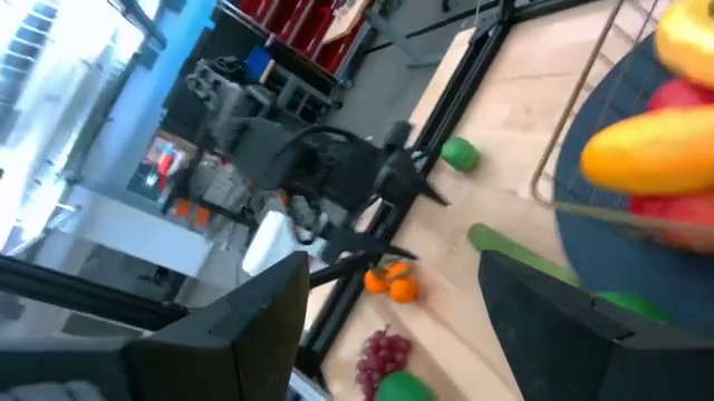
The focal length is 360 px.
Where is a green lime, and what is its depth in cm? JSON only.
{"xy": [460, 154], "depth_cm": 54.2}
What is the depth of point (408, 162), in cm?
40.4
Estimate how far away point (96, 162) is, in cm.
443.9
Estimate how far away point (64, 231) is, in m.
4.72
